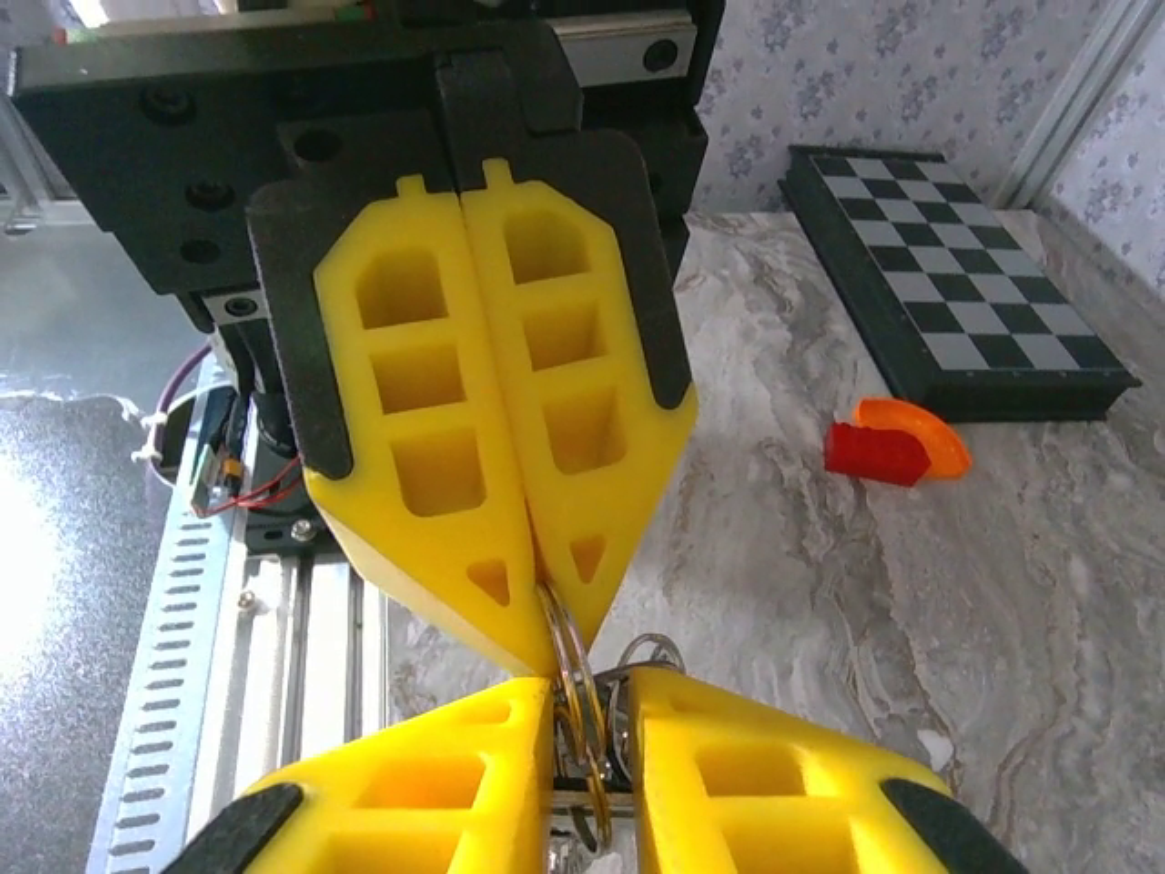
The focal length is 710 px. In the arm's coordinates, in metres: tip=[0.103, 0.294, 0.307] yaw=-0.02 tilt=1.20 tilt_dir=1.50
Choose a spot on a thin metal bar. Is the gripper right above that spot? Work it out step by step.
Thin metal bar: at (601, 798)
Where the gripper would land: (593, 707)
Error right in the image: about 0.001 m
Error up in the image: about -0.010 m
Image right, in the arm's axes = (cos(yaw), sin(yaw)) = (cos(-0.02), sin(-0.02)) = (1.000, -0.020)
Image up, in the arm's axes = (-sin(yaw), cos(yaw)) = (0.020, 1.000)
Move = error right * image right + error up * image up = 0.001 * (1.000, -0.020) + (-0.010) * (0.020, 1.000) = (0.001, -0.010) m
New position = tip + move = (0.103, 0.294) + (0.001, -0.010) = (0.104, 0.284) m
Length of the move = sqrt(0.001^2 + (-0.010)^2) = 0.010 m
Lined up (within 0.02 m)? 0.010 < 0.02, so yes
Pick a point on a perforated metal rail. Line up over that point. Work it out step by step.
Perforated metal rail: at (182, 619)
Where the gripper would land: (593, 707)
Error right in the image: about -0.195 m
Error up in the image: about 0.161 m
Image right, in the arm's axes = (cos(yaw), sin(yaw)) = (cos(-0.02), sin(-0.02)) = (1.000, -0.020)
Image up, in the arm's axes = (-sin(yaw), cos(yaw)) = (0.020, 1.000)
Move = error right * image right + error up * image up = -0.195 * (1.000, -0.020) + 0.161 * (0.020, 1.000) = (-0.192, 0.165) m
New position = tip + move = (0.103, 0.294) + (-0.192, 0.165) = (-0.089, 0.459) m
Length of the move = sqrt((-0.192)^2 + 0.165^2) = 0.253 m
Lined up before the move (within 0.02 m)? 0.253 >= 0.02, so no
